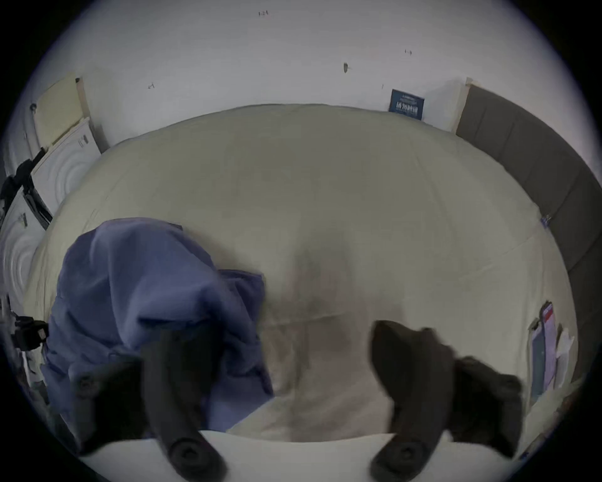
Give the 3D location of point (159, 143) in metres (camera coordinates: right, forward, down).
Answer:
(-0.404, 0.351, -0.280)

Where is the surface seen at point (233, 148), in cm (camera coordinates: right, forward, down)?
(-11.3, 25.8, -15.5)

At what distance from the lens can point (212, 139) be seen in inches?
11.59

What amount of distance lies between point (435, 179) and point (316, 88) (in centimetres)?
67.3

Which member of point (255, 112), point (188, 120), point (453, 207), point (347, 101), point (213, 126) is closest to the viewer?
point (453, 207)

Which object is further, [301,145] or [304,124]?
[304,124]

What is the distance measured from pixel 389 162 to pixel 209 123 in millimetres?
472

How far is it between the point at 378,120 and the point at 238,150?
1.110 feet

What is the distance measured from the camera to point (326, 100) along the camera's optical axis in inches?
23.98

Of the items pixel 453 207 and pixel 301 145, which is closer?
pixel 453 207

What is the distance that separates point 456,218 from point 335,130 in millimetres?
252

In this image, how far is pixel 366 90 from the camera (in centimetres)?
55.0

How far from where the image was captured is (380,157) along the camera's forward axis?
230 millimetres

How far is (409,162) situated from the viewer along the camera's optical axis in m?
0.225

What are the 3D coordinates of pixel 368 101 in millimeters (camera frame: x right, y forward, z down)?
(296, 592, -616)

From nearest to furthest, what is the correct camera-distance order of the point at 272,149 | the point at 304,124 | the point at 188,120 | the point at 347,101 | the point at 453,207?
the point at 453,207
the point at 272,149
the point at 304,124
the point at 188,120
the point at 347,101

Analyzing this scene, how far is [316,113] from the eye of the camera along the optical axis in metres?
0.367

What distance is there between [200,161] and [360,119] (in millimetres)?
356

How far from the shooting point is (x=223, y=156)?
0.244 m

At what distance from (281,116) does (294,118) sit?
42mm

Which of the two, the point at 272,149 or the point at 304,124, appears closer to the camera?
the point at 272,149

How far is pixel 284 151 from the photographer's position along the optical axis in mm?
241

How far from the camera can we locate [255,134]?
290 millimetres
